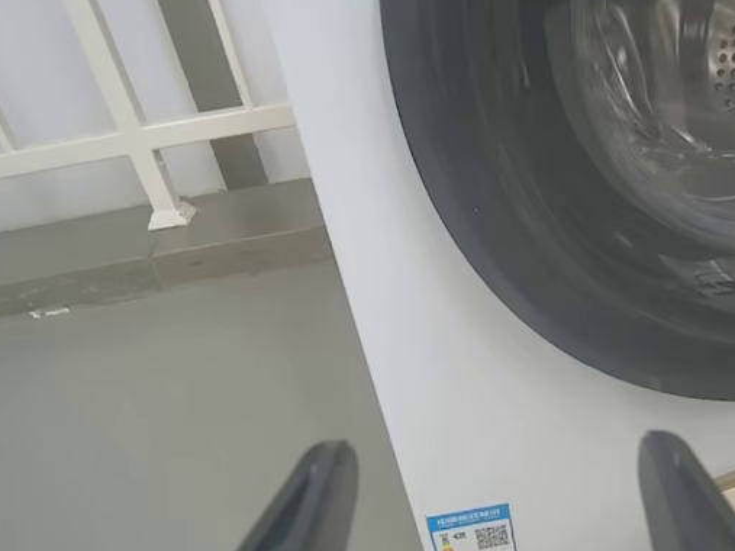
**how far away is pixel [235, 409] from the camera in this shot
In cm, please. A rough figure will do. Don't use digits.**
Ninety centimetres

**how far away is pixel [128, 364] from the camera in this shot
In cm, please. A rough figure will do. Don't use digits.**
One hundred five centimetres

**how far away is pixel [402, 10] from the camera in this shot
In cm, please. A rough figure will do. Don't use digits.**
Thirty-four centimetres

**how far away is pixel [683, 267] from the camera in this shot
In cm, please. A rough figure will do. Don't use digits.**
Forty-one centimetres

